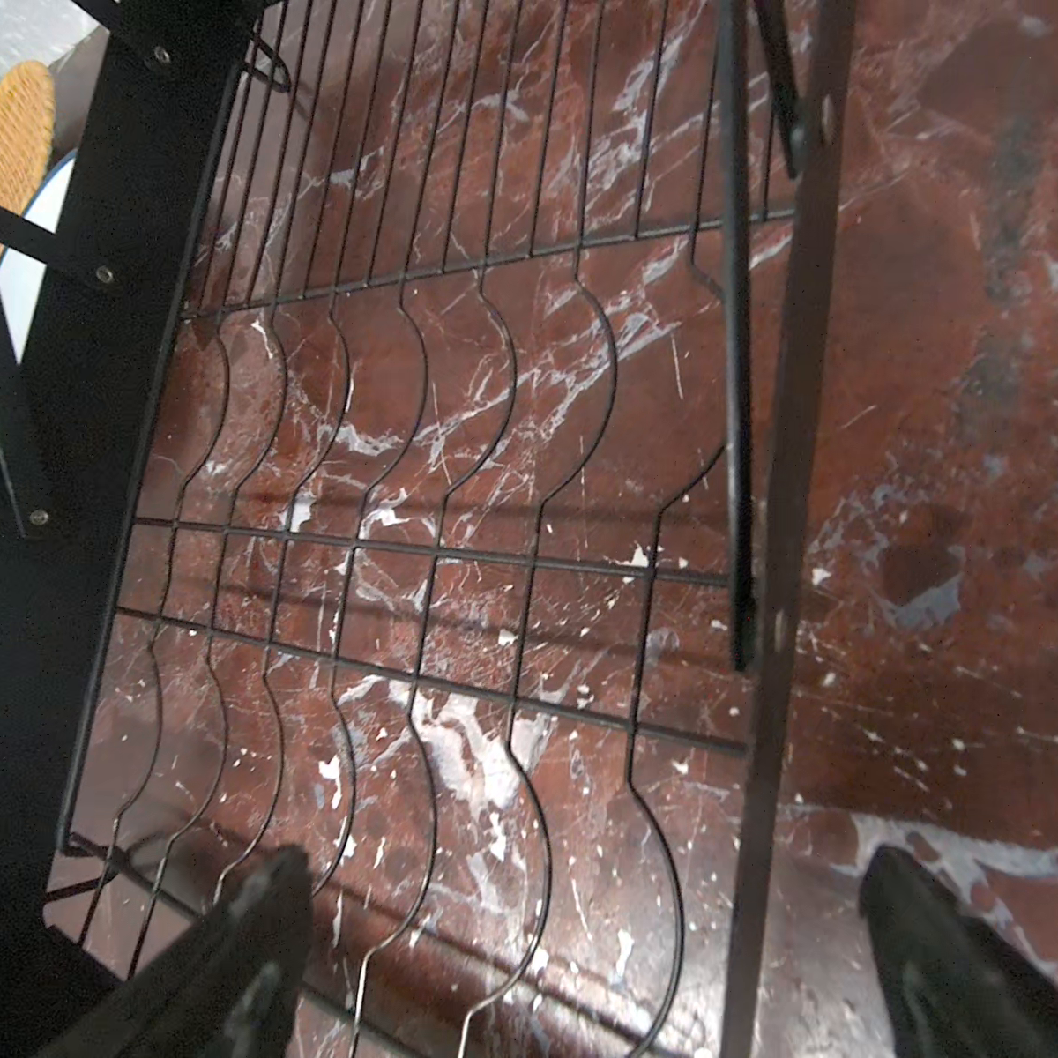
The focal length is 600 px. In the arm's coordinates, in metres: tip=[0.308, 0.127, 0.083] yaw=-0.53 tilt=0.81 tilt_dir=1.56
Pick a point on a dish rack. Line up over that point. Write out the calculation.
Dish rack: at (376, 600)
Going straight down, the gripper lands at: (713, 793)
Error right in the image ~ -0.127 m
Error up in the image ~ 0.053 m
Image right, in the arm's axes = (cos(yaw), sin(yaw)) = (cos(-0.53), sin(-0.53)) = (0.863, -0.506)
Image up, in the arm's axes = (-sin(yaw), cos(yaw)) = (0.506, 0.863)
Move = error right * image right + error up * image up = -0.127 * (0.863, -0.506) + 0.053 * (0.506, 0.863) = (-0.083, 0.110) m
Target = tip + move = (0.308, 0.127) + (-0.083, 0.110) = (0.225, 0.237) m
Length of the move = sqrt((-0.083)**2 + 0.110**2) = 0.138 m
Lined up before moving (within 0.02 m)? 0.138 >= 0.02, so no
